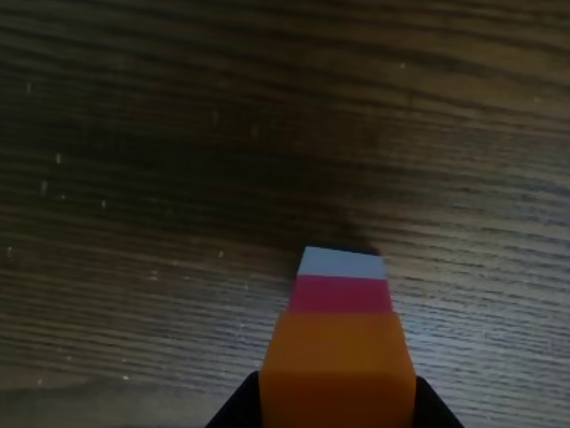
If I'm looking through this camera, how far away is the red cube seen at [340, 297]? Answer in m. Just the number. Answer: 0.117
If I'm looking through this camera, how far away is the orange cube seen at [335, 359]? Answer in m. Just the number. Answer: 0.085
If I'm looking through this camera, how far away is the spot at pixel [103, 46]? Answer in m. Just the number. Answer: 0.155
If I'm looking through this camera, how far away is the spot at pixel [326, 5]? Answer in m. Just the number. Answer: 0.143
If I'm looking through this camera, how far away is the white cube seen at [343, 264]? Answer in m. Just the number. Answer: 0.145
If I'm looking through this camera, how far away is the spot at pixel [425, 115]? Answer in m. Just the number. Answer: 0.146
